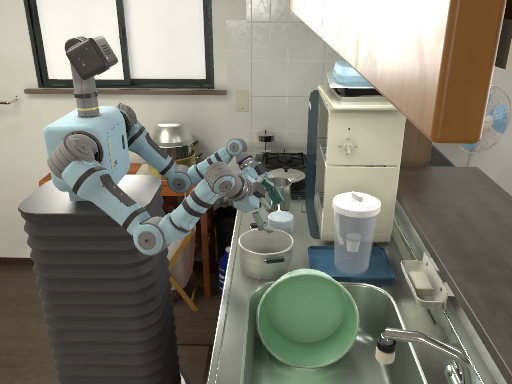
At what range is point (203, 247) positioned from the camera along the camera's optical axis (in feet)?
8.92

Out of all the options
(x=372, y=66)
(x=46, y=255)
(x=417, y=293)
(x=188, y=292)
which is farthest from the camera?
(x=188, y=292)

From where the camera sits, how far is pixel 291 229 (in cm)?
180.7

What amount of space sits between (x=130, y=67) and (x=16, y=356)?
5.446 feet

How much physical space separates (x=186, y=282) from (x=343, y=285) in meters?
1.45

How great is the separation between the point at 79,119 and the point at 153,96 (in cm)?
141.8

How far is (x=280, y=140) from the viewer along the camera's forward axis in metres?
2.81

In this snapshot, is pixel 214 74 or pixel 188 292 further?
pixel 188 292

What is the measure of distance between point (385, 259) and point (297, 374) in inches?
19.60

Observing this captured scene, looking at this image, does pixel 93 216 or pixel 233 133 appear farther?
pixel 233 133

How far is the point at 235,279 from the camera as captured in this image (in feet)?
4.97

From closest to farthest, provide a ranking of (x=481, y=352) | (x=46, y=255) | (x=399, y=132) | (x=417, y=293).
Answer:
(x=481, y=352), (x=417, y=293), (x=46, y=255), (x=399, y=132)

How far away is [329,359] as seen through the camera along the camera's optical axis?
1.41 meters

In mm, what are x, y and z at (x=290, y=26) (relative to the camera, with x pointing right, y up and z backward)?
(186, 892, -2570)

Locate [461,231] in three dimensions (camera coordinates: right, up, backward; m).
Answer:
(0.607, -0.117, -1.408)

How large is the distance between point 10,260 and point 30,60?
1360 mm

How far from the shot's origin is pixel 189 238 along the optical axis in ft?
8.35

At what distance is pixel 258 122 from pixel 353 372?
5.555ft

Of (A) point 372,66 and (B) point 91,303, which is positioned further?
(B) point 91,303

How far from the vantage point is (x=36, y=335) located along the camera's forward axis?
2553mm

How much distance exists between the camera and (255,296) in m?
1.47

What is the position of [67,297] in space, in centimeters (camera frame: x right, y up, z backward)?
(-58.7, -32.9, -148.4)

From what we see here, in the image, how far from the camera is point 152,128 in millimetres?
2818
